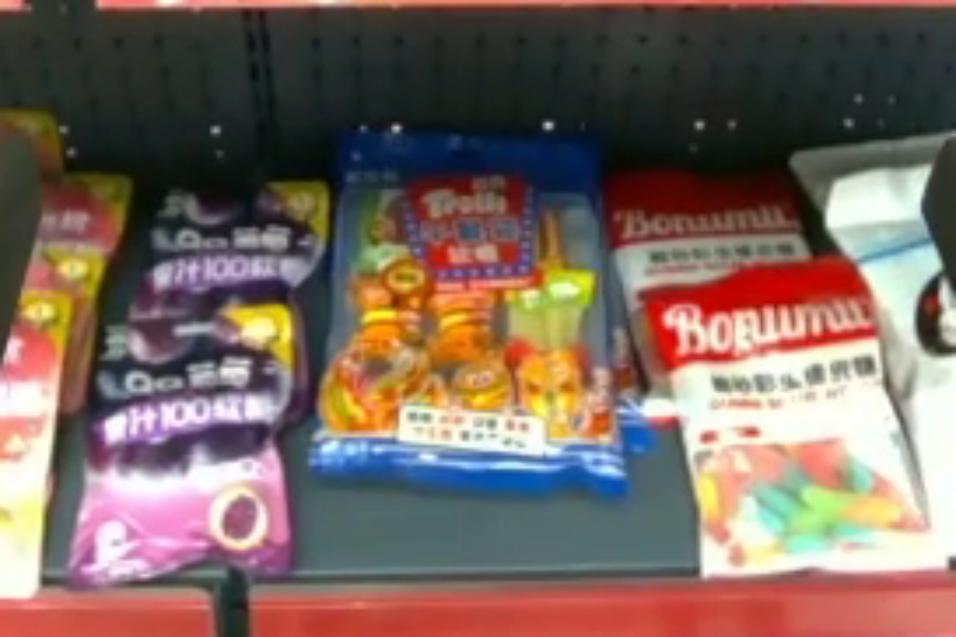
The physical width of the candy bags @ [460, 292] comes out to 15.0 centimetres.
The distance from the camera to the candy bags @ [460, 292] comes out to 63.0 centimetres.
